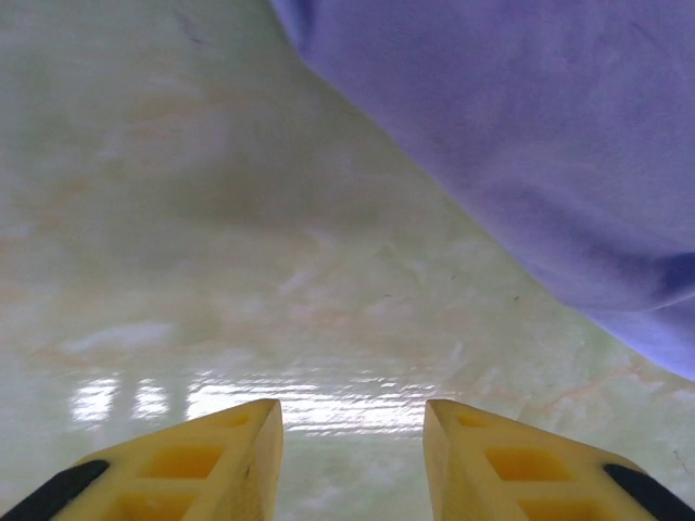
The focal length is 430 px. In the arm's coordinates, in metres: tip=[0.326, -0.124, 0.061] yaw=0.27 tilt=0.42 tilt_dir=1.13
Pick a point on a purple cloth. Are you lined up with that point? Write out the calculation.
Purple cloth: pixel (546, 111)
Going straight down, the gripper lands at: (314, 325)
Error right in the picture ≈ 0.078 m
Error up in the picture ≈ 0.070 m
Picture right, in the arm's axes = (cos(yaw), sin(yaw)) = (cos(0.27), sin(0.27)) = (0.964, 0.267)
Picture up, in the arm's axes = (-sin(yaw), cos(yaw)) = (-0.267, 0.964)
Move = error right × picture right + error up × picture up = 0.078 × (0.964, 0.267) + 0.070 × (-0.267, 0.964) = (0.057, 0.088) m
Target = tip + move = (0.326, -0.124) + (0.057, 0.088) = (0.383, -0.036) m
Distance to move = √(0.057² + 0.088²) = 0.105 m
Lined up (within 0.02 m)? 0.105 ≥ 0.02, so no
